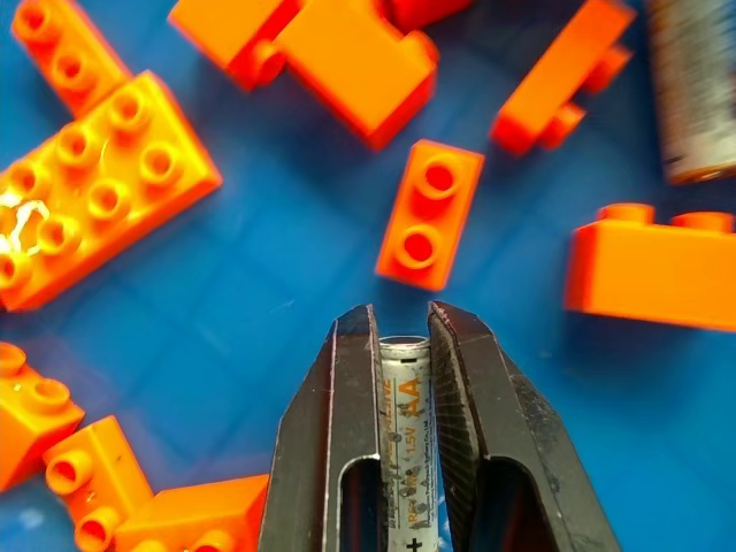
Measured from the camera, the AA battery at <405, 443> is 3.6 in away.
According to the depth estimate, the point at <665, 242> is 3.6 in from the camera.
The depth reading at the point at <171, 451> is 4.9 in.
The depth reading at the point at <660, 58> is 4.0 in.
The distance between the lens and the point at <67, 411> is 4.8 in.
